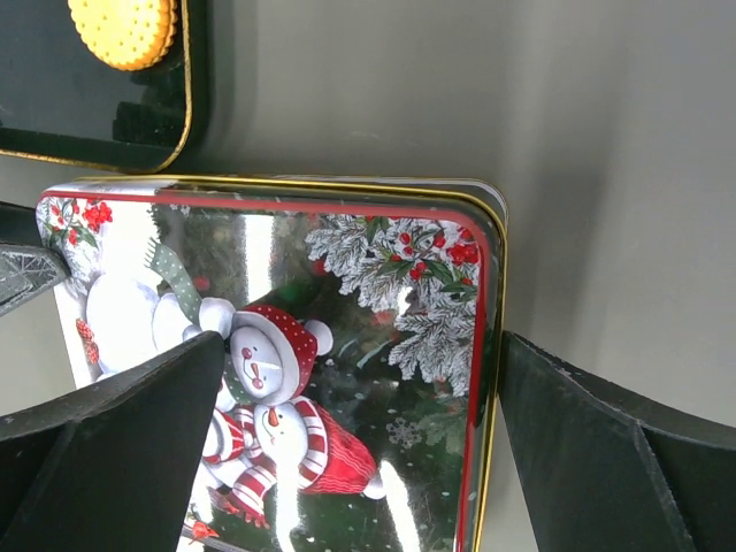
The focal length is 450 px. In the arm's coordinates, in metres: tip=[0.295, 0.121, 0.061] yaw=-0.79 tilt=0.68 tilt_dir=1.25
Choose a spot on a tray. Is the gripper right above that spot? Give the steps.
Tray: pixel (351, 292)
Going straight down, the gripper lands at: (356, 340)
Error right in the picture ~ 0.005 m
Error up in the picture ~ 0.022 m
Picture right, in the arm's axes = (cos(yaw), sin(yaw)) = (cos(-0.79), sin(-0.79)) = (0.704, -0.710)
Picture up, in the arm's axes = (-sin(yaw), cos(yaw)) = (0.710, 0.704)
Move = error right * picture right + error up * picture up = 0.005 * (0.704, -0.710) + 0.022 * (0.710, 0.704) = (0.019, 0.012) m
Target = tip + move = (0.295, 0.121) + (0.019, 0.012) = (0.314, 0.133) m
Length of the move = sqrt(0.019**2 + 0.012**2) = 0.022 m
Lined up (within 0.02 m)? 0.022 >= 0.02, so no
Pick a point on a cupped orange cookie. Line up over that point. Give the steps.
Cupped orange cookie: pixel (129, 33)
Going straight down, the gripper lands at: (356, 340)
Error right in the picture ~ -0.109 m
Error up in the picture ~ 0.106 m
Picture right, in the arm's axes = (cos(yaw), sin(yaw)) = (cos(-0.79), sin(-0.79)) = (0.704, -0.710)
Picture up, in the arm's axes = (-sin(yaw), cos(yaw)) = (0.710, 0.704)
Move = error right * picture right + error up * picture up = -0.109 * (0.704, -0.710) + 0.106 * (0.710, 0.704) = (-0.001, 0.152) m
Target = tip + move = (0.295, 0.121) + (-0.001, 0.152) = (0.294, 0.273) m
Length of the move = sqrt((-0.001)**2 + 0.152**2) = 0.152 m
Lined up before the move (within 0.02 m)? 0.152 >= 0.02, so no
